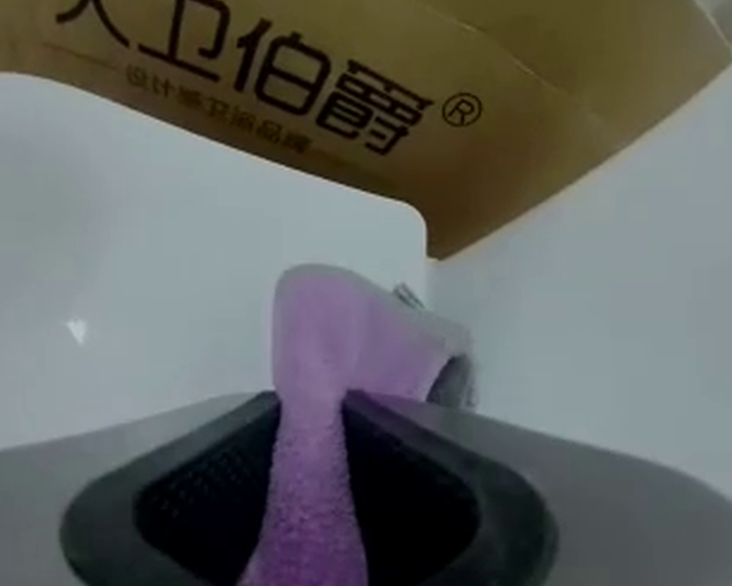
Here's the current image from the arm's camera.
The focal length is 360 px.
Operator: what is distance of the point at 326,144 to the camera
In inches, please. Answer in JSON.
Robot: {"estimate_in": 12.5}
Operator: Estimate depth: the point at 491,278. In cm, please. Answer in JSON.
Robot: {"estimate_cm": 23.1}
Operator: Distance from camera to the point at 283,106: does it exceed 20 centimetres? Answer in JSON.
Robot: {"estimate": true}
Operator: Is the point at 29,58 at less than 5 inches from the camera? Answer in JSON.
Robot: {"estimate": false}
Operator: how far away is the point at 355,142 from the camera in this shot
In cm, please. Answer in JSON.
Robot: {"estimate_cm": 31.3}
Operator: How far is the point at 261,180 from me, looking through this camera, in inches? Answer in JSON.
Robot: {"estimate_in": 8.0}
